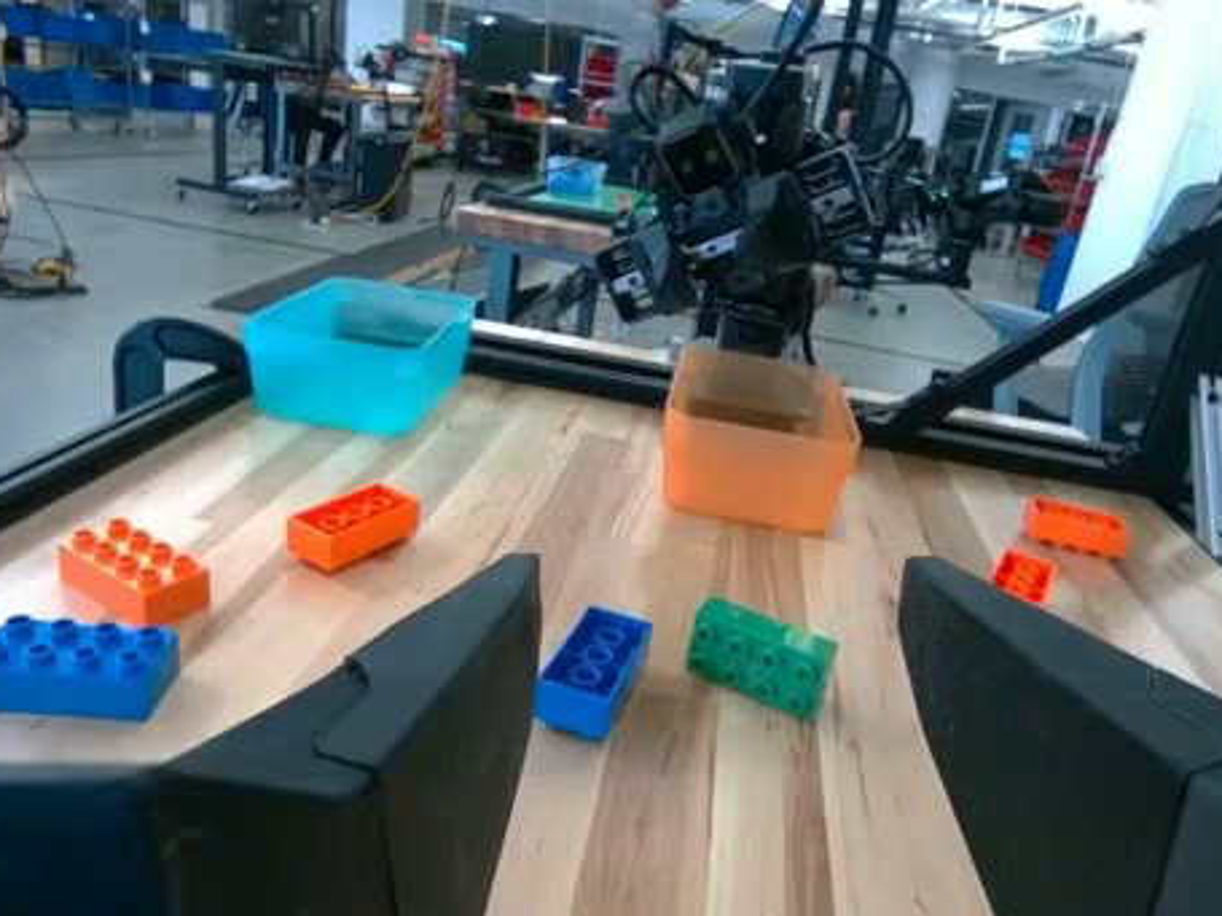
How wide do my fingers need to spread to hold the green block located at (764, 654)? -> My estimate is 1.4in.
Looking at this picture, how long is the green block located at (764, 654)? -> Roughly 2.5in.
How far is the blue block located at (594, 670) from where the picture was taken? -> I'd say 14.3in.
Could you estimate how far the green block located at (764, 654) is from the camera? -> Approximately 15.3in.
